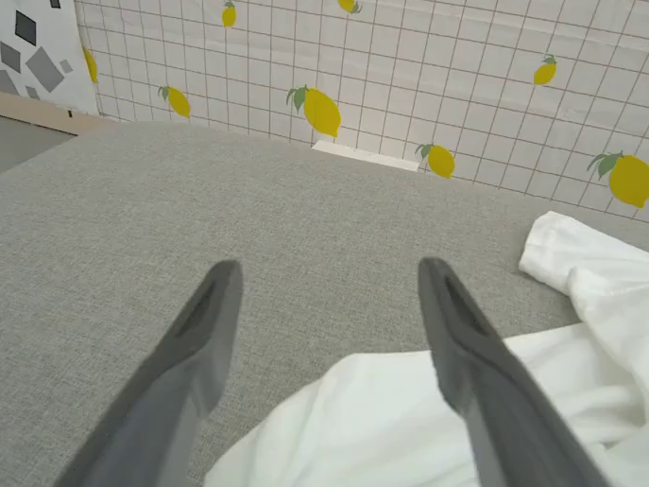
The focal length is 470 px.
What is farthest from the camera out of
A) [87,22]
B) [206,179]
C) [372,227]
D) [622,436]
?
[87,22]

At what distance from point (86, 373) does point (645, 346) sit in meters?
0.272

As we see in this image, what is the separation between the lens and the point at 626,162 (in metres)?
0.836

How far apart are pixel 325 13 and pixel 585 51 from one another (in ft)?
1.477

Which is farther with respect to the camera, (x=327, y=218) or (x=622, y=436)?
(x=327, y=218)

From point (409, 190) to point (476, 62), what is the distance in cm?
54.6

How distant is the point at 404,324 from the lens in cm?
25.9

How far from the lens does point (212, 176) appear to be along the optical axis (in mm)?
392

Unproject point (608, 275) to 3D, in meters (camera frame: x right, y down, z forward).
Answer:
(0.179, 0.020, 0.296)

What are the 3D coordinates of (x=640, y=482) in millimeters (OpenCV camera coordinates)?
(128, 97, 186)

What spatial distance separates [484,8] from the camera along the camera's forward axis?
77.7 cm

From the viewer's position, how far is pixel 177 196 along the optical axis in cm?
36.0

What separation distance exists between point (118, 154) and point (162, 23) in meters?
0.681

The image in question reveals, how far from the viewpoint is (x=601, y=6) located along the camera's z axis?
28.53 inches

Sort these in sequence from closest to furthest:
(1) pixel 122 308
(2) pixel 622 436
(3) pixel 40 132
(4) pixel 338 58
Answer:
(2) pixel 622 436 → (1) pixel 122 308 → (4) pixel 338 58 → (3) pixel 40 132

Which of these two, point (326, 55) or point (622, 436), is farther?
point (326, 55)

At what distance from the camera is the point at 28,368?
0.221m

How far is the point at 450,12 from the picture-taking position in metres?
0.795

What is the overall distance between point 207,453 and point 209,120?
96.9 cm

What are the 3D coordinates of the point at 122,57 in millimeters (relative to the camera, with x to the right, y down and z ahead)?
(-461, -425, 1038)

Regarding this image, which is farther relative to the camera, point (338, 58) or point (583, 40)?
point (338, 58)

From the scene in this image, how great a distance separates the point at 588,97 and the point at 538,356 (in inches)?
28.54

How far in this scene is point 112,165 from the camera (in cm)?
40.4
